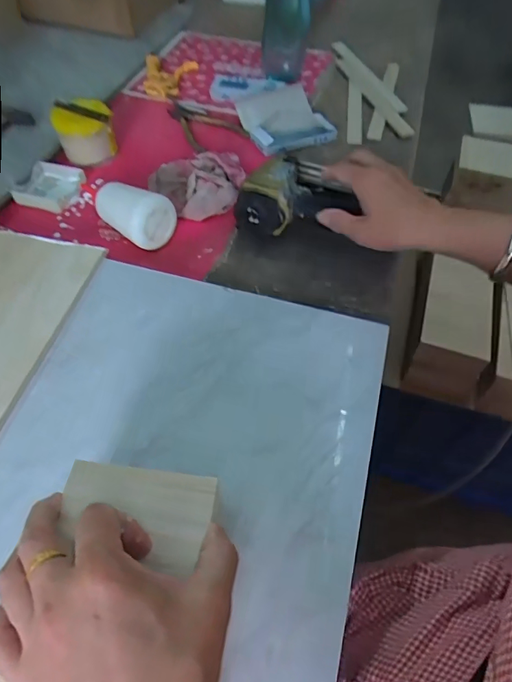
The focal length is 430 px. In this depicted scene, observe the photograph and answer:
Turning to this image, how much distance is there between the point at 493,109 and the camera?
32.23 inches

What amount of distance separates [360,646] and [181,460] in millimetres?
206

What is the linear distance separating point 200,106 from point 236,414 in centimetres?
57.8

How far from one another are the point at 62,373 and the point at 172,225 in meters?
0.223

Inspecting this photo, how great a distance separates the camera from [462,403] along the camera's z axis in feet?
2.308

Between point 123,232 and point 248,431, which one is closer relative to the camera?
point 248,431

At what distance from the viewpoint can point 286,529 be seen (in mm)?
337

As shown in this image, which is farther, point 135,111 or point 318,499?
point 135,111

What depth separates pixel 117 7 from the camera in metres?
0.843

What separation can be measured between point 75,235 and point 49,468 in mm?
325

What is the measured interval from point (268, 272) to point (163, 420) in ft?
0.739

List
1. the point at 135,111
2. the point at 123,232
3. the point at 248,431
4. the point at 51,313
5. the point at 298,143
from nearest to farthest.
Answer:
the point at 248,431, the point at 51,313, the point at 123,232, the point at 298,143, the point at 135,111

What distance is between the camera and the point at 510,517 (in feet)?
3.128

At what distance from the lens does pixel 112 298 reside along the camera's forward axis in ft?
1.495

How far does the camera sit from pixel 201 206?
22.26 inches

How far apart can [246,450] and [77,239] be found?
36.3 centimetres

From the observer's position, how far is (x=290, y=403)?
0.399 m

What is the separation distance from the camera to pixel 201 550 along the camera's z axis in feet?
0.842

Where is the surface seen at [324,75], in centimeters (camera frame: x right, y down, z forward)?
(12.9, -49.9, 81.2)

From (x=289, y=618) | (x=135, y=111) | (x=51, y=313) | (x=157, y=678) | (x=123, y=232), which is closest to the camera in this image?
(x=157, y=678)

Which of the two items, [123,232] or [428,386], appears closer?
[123,232]

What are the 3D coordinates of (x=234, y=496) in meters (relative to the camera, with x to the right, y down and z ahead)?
(-0.018, 0.126, 0.352)

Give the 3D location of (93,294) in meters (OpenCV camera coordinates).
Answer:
(-0.174, -0.050, 0.465)
